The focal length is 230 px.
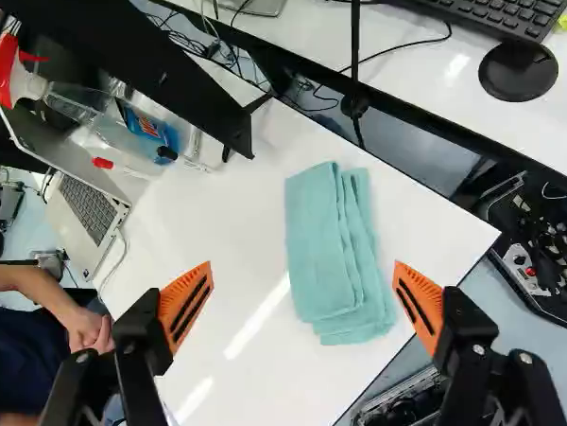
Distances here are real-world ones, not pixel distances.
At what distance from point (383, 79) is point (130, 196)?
588mm

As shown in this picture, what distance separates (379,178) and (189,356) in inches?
18.42

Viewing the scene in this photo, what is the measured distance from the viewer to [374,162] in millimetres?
339

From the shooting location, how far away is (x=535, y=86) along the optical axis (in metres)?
0.259

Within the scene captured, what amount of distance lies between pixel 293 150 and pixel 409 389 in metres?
1.039

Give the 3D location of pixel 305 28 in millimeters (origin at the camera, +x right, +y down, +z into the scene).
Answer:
(41, -335, 413)

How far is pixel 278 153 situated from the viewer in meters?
0.412

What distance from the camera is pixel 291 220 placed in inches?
14.34

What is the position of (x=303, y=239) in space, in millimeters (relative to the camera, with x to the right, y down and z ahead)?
(32, 40, 347)

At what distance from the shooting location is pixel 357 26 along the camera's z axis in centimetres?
27.1

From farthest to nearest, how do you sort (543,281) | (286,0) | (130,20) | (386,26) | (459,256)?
1. (543,281)
2. (286,0)
3. (386,26)
4. (459,256)
5. (130,20)

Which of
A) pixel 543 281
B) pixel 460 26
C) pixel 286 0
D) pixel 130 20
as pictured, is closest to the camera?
pixel 130 20

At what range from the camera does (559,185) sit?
25.3 cm

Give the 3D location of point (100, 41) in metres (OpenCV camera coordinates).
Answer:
(-0.143, -0.134, 0.184)

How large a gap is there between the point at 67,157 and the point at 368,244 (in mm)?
614

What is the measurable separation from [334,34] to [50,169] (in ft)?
2.837

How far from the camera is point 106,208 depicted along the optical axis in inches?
22.73

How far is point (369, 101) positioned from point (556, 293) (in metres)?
0.900

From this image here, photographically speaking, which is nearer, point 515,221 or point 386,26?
point 386,26

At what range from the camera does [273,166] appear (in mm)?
413

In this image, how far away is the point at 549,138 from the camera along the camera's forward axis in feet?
0.814

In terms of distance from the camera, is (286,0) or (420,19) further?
(286,0)

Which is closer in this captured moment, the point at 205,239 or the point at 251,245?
the point at 251,245
